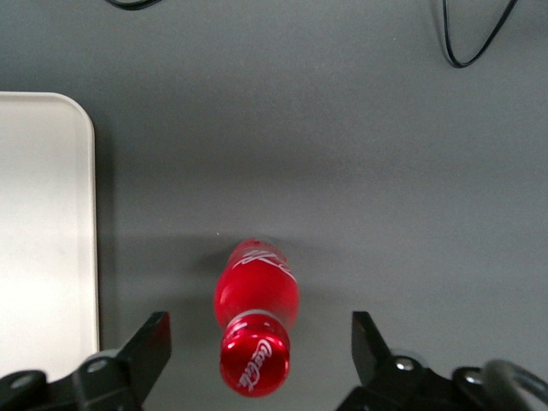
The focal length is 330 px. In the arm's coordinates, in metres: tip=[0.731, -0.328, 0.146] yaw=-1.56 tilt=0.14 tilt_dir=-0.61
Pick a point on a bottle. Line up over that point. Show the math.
Bottle: pixel (256, 295)
Where the gripper would land: (257, 319)
Gap right in the picture ≈ 0.000 m
Gap up in the picture ≈ 0.009 m
Picture right, in the arm's axes = (cos(yaw), sin(yaw)) = (cos(-1.56), sin(-1.56)) = (0.011, -1.000)
Picture up, in the arm's axes = (-sin(yaw), cos(yaw)) = (1.000, 0.011)
Move = gap right * picture right + gap up * picture up = 0.000 * (0.011, -1.000) + 0.009 * (1.000, 0.011) = (0.009, 0.000) m
Goal = tip + move = (0.731, -0.328) + (0.009, 0.000) = (0.740, -0.328) m
Length of the move = sqrt(0.009^2 + 0.000^2) = 0.009 m
Lined up before the move (within 0.02 m)? 0.009 < 0.02, so yes
